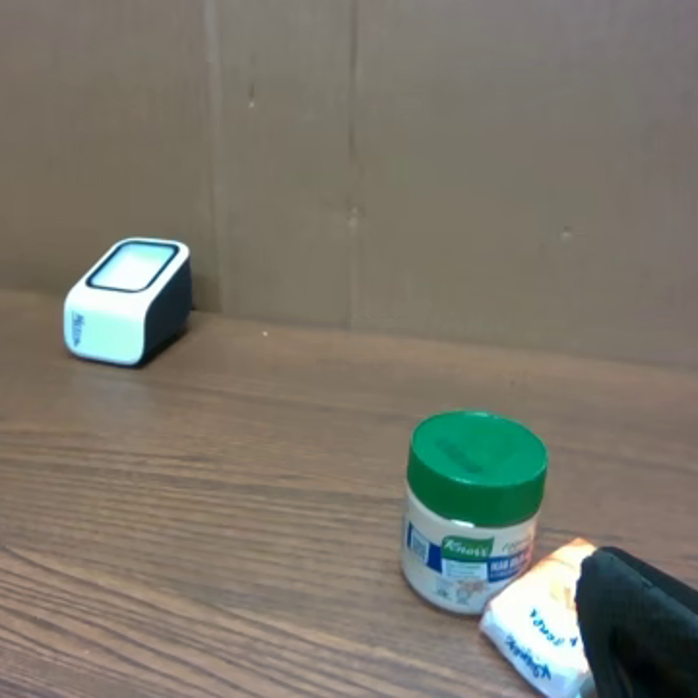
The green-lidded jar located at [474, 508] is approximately 2.3 in in width.
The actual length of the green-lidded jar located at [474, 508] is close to 4.0 in.
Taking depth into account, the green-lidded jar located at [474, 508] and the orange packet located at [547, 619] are 2.3 in apart.
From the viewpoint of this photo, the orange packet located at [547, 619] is 11.1 in away.
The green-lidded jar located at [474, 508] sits 11.4 in from the camera.
